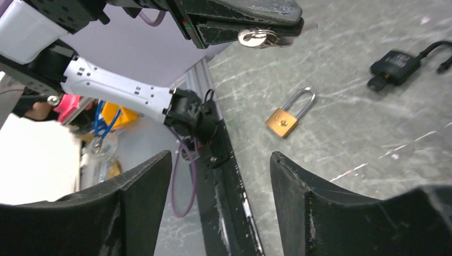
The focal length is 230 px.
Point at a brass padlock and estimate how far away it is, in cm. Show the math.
Pixel: (281, 122)
Opposite edges: (273, 131), (312, 89)
Apparent size = √((312 − 273)² + (131 − 89)²) = 57 px
Actual size ≈ 11.8 cm
Distance = focal length × actual size / apparent size = 230 × 11.8 / 57 = 47.6 cm
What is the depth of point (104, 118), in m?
0.858
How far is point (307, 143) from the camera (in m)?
0.434
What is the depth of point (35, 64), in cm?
39.4
